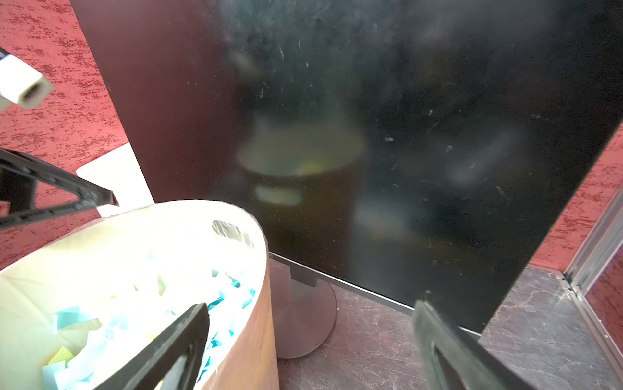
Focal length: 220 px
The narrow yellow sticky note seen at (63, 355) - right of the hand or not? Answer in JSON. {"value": false}
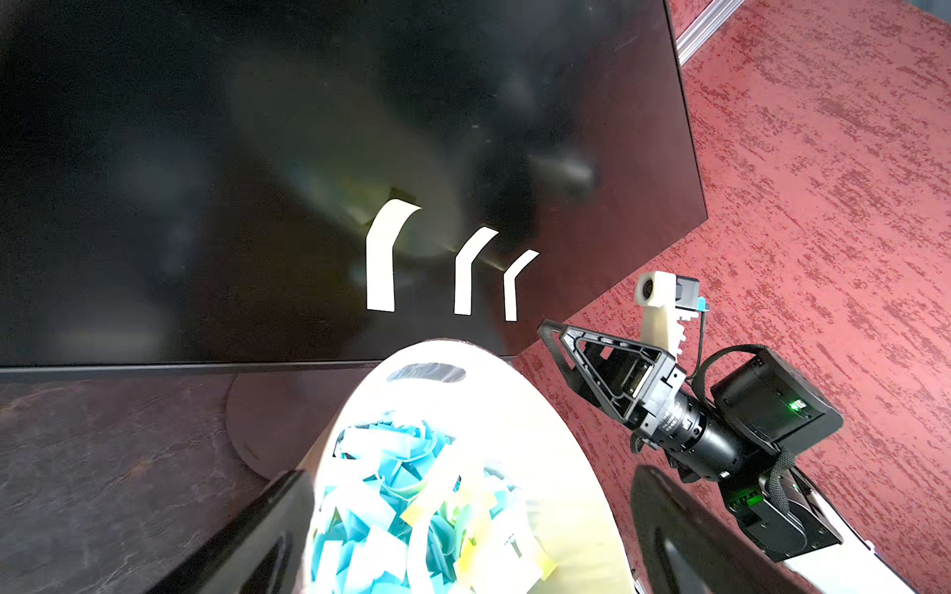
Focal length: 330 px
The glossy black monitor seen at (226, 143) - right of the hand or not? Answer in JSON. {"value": false}
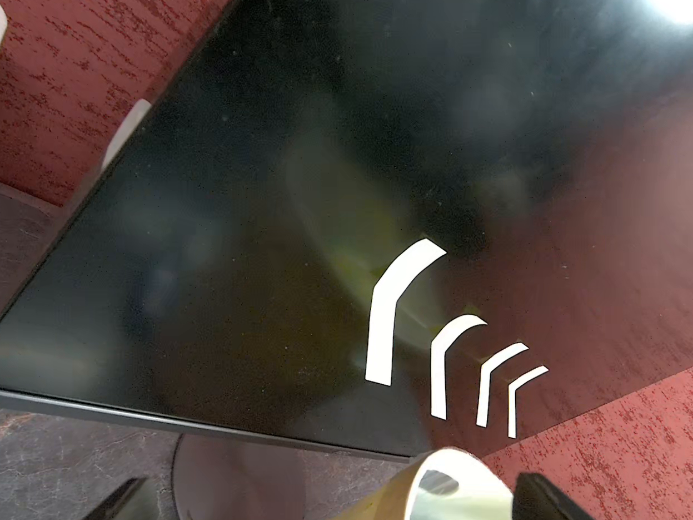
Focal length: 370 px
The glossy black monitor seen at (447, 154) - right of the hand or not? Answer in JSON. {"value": true}
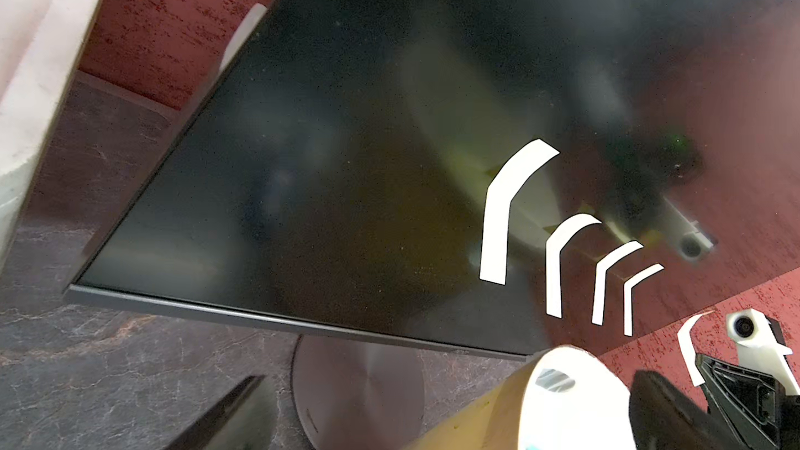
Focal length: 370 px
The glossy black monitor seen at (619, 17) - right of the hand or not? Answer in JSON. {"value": true}
